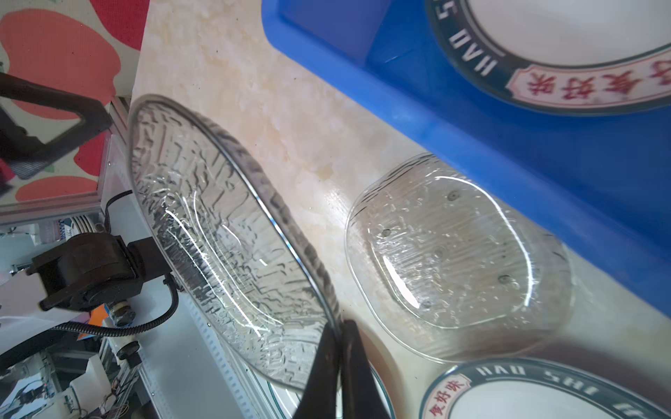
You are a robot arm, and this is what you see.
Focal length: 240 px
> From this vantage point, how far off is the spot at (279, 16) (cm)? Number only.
11.8
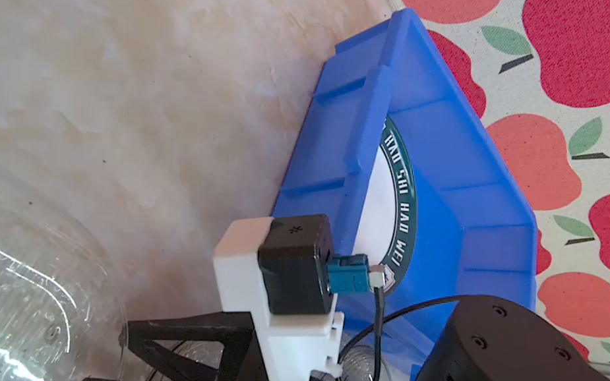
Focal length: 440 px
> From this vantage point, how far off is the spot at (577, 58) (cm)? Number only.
56.0
